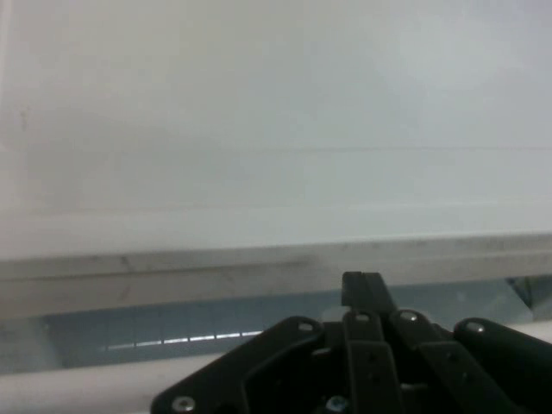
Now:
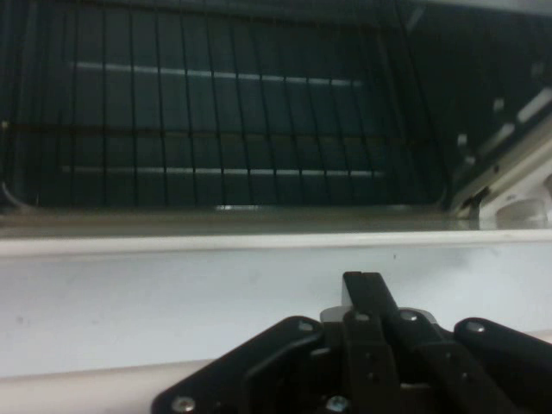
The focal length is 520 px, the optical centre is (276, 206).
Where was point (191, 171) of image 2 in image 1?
[213, 336]
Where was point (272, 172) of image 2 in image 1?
hidden
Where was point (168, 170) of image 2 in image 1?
[192, 337]
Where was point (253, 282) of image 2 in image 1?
out of view
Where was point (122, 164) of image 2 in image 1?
[150, 336]
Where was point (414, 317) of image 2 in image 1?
on the gripper
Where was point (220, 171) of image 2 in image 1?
[239, 333]
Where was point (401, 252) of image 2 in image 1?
hidden
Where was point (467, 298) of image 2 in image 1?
out of view
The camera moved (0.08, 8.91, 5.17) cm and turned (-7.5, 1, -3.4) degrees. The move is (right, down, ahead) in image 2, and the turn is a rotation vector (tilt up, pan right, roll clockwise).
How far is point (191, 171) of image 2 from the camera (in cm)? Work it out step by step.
Same point in image 1: (213, 336)
Lens distortion: small
With the camera's turn undone = (213, 336) rotated by (7.5, -1, 3.4) degrees = (200, 262)
Parallax in y = 262 - 171 = 91 px
Pixels from centre = 262 - 206 = 56 px
Depth = (focal length * move down - pixels from centre * move ahead) / parallax = (520 * 8.91 - 56 * 5.17) / 91 = (4633.2 - 289.52) / 91 = 4343.68 / 91 = 47.7 cm
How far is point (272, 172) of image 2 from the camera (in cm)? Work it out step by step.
Same point in image 1: hidden, so can't triangulate
Depth by eye ≈ 49.9 cm
